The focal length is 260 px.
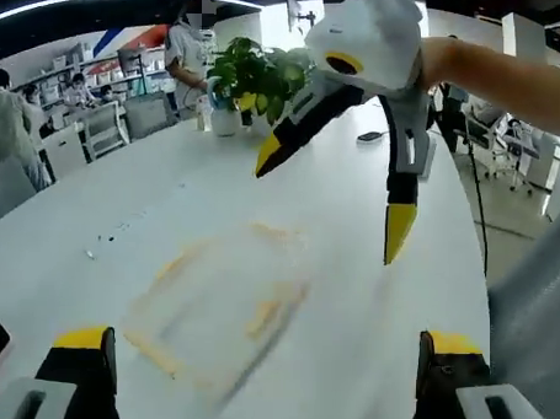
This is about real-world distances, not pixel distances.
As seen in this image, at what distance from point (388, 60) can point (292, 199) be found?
14.41 inches

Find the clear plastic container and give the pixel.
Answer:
[218,307]

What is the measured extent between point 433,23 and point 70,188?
212.28 inches

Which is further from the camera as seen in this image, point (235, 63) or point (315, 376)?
point (235, 63)

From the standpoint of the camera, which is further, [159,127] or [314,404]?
[159,127]

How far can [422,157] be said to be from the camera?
175mm

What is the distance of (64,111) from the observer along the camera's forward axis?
3.003m

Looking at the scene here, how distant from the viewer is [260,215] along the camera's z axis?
0.451 meters

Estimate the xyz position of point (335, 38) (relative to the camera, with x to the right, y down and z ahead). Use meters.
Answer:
(0.037, -0.111, 0.140)

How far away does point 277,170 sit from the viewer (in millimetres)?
616

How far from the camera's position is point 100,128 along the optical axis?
2400 mm

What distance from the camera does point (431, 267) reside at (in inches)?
12.56

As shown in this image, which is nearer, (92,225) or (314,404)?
(314,404)

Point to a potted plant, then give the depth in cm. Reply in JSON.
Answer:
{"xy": [255, 75], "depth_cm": 66.4}

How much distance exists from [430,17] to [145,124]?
4952 millimetres

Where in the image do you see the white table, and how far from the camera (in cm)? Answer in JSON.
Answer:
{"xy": [63, 264], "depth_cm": 33.6}

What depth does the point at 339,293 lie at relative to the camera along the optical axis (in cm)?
29.9

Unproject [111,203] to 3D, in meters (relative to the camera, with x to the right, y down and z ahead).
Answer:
(-0.394, -0.015, 0.520)

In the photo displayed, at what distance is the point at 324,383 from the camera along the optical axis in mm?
201

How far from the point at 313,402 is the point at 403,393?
8.7 cm
